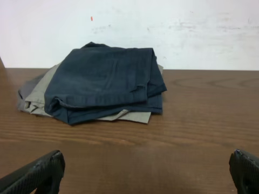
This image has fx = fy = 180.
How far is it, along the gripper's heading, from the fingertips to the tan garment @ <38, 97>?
27.9cm.
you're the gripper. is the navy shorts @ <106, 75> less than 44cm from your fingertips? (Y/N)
Y.
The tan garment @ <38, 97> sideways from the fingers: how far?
24.6cm to the left.
